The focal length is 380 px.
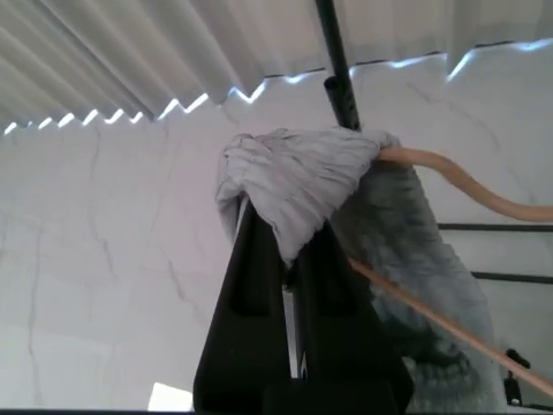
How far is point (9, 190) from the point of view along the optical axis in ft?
6.507

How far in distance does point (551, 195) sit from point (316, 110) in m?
0.817

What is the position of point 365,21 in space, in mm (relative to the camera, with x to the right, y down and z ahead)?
(312, -652, 1332)

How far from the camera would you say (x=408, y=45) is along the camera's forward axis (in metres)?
1.400

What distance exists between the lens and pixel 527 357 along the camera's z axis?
3.143 feet

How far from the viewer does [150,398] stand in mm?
1206

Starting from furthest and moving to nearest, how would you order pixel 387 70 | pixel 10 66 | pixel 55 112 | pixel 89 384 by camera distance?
pixel 55 112 → pixel 10 66 → pixel 387 70 → pixel 89 384

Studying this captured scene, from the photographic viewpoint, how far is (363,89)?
147.6 centimetres

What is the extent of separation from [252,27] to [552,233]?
1186mm

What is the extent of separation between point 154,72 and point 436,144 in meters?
1.184

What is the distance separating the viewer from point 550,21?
1.237 metres

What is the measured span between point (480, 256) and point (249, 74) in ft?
3.674

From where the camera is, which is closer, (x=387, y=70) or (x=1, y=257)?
(x=387, y=70)

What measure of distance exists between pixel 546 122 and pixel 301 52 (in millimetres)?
857

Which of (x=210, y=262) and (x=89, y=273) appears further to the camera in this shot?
(x=89, y=273)

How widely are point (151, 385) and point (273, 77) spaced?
1.320m

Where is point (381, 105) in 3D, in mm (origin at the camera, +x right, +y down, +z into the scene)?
(390, -379, 1419)

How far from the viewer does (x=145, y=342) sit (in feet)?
4.308

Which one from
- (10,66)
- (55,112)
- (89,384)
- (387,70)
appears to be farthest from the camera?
(55,112)

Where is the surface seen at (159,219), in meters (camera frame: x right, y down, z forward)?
(-0.496, 0.052, 1.560)

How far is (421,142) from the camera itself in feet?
4.261

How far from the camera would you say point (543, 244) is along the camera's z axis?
105.0 cm
